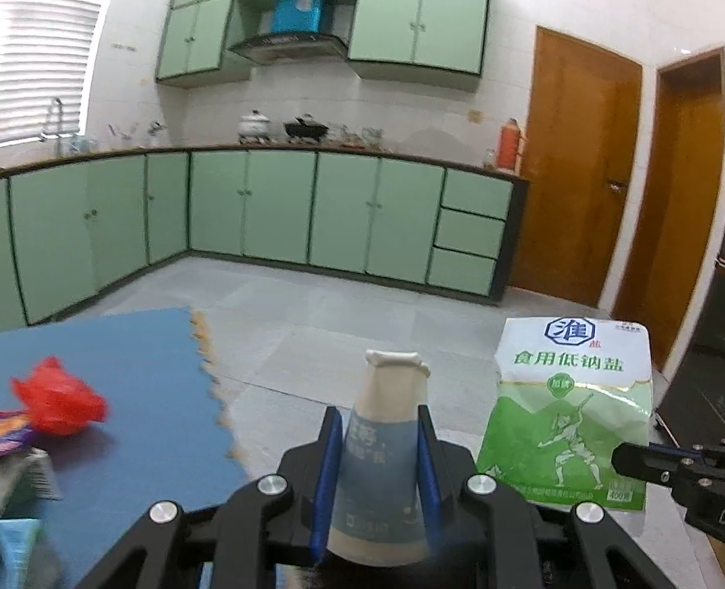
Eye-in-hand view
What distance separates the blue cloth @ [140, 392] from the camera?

0.272 m

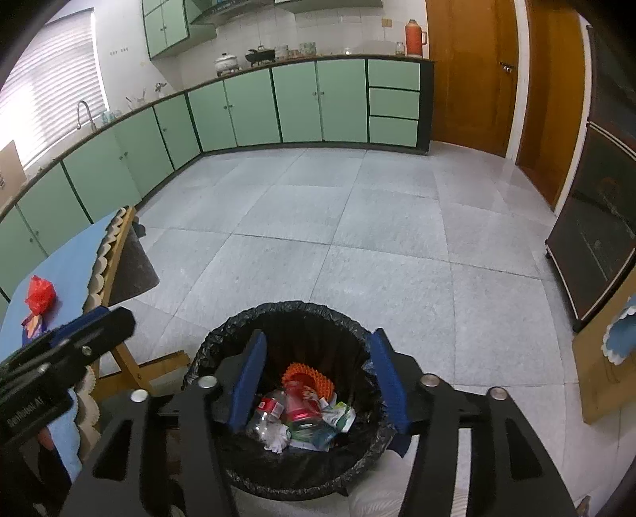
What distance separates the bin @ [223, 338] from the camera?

0.404 m

